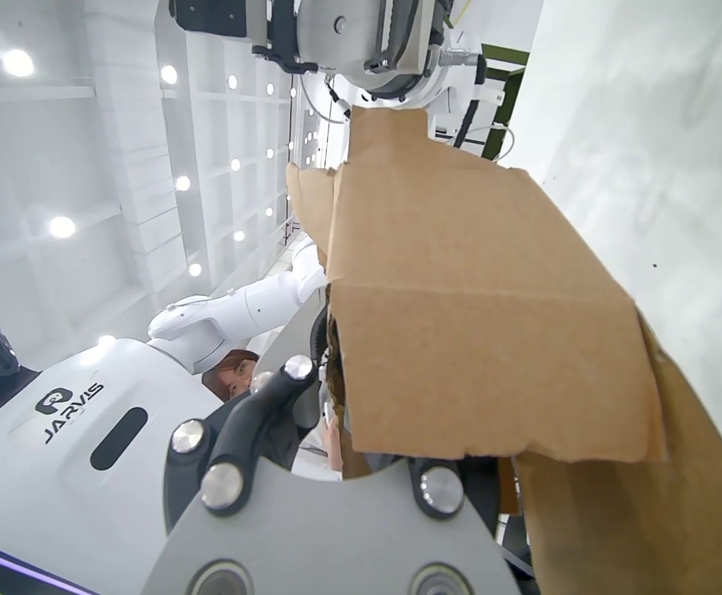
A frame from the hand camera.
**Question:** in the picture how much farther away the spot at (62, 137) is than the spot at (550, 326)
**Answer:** 2.55 m

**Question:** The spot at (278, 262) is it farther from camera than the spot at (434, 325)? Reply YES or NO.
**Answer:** YES

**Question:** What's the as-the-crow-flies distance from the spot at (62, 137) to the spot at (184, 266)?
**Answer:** 2.13 m

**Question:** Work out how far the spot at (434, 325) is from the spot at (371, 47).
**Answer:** 0.17 m

